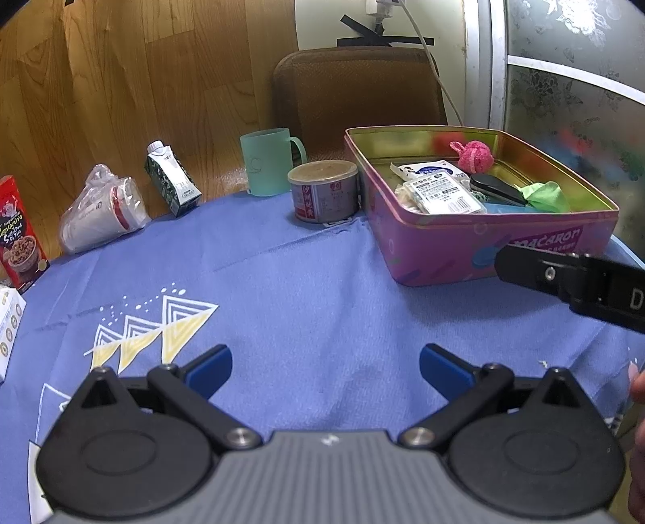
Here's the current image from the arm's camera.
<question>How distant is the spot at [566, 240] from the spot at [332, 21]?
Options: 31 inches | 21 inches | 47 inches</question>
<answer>21 inches</answer>
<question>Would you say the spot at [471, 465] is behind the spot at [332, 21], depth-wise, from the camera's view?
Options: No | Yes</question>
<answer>No</answer>
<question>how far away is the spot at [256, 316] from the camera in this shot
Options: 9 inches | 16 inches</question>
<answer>9 inches</answer>
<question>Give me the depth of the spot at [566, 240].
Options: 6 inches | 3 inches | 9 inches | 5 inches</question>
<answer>9 inches</answer>
